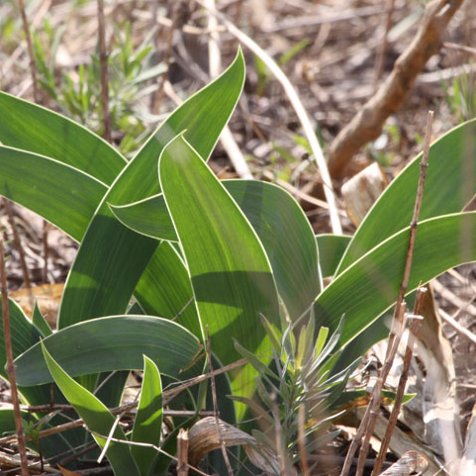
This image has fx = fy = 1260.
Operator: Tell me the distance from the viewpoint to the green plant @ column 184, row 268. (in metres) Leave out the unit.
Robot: 0.65
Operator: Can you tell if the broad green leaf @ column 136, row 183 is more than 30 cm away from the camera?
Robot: Yes.
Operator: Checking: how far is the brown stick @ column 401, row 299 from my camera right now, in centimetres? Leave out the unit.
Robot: 56
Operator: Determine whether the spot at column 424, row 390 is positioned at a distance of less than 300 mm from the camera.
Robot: No.
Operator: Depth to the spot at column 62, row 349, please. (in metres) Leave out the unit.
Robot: 0.61
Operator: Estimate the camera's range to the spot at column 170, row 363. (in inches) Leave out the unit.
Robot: 25
